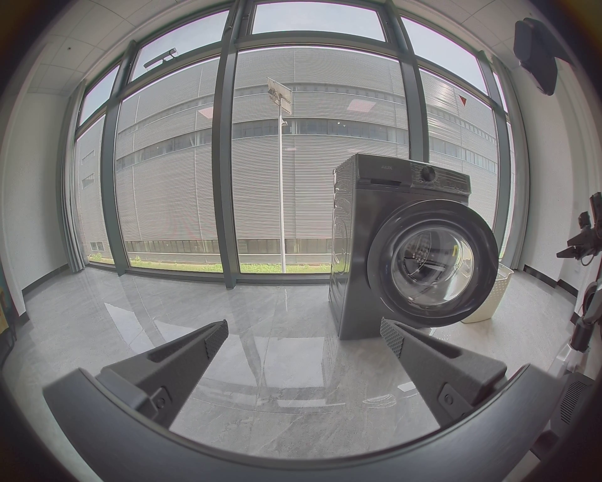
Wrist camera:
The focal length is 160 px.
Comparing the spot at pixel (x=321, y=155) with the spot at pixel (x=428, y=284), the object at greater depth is the spot at pixel (x=321, y=155).
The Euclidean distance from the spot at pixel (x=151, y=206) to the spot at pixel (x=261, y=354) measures 1534 millimetres.
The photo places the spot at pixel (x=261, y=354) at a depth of 655 millimetres.
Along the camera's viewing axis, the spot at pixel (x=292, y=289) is 1206 millimetres out.
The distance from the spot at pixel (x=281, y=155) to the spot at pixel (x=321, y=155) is 285 millimetres.
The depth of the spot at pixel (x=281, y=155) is 1084 millimetres.
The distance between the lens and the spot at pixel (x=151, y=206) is 1152 millimetres.
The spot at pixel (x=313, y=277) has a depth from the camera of 1288 millimetres.
